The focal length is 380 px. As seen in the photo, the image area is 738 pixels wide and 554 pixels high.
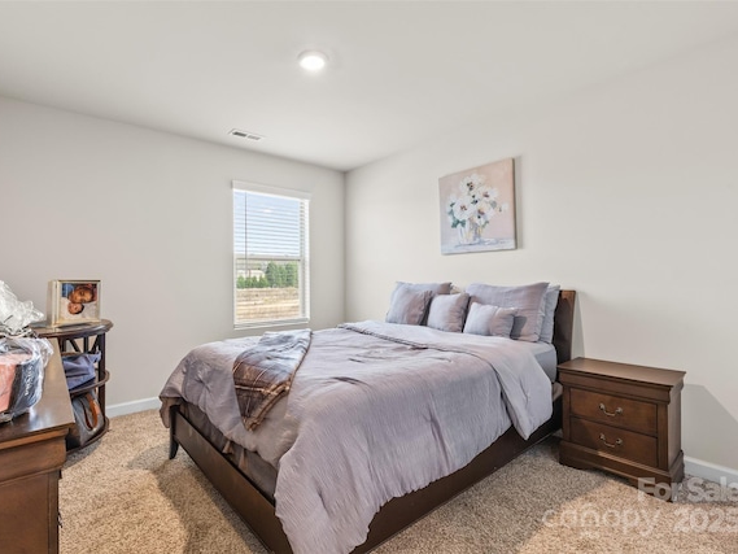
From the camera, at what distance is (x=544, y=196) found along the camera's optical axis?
299 centimetres

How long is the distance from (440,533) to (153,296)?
2936 mm

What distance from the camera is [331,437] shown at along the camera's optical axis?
4.49ft

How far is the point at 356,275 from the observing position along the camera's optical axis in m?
4.65

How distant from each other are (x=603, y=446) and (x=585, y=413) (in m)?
0.19

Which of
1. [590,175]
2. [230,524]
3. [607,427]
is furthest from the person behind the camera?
[590,175]

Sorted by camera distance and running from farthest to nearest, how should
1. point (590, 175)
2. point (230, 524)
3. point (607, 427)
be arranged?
point (590, 175), point (607, 427), point (230, 524)

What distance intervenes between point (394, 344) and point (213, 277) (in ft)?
7.06

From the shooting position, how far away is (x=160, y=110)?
117 inches

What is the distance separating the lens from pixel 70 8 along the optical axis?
1842mm

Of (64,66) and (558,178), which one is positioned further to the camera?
(558,178)

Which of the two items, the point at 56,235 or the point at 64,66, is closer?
the point at 64,66

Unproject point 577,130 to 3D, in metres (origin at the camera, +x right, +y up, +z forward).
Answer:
(1.50, 1.05, 2.81)

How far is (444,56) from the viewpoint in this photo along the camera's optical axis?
2327 mm

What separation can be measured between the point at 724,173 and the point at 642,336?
1.04 meters

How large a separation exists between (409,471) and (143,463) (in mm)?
1797

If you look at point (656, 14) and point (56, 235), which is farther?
point (56, 235)

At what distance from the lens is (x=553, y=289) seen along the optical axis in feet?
9.26

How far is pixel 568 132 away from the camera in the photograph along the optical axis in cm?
286

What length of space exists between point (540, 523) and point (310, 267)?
329 centimetres

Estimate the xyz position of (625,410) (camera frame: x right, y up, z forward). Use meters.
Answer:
(1.43, -0.75, 2.20)

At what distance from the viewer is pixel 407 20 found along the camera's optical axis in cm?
200

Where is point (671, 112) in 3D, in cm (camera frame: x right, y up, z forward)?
(185, 101, 241)
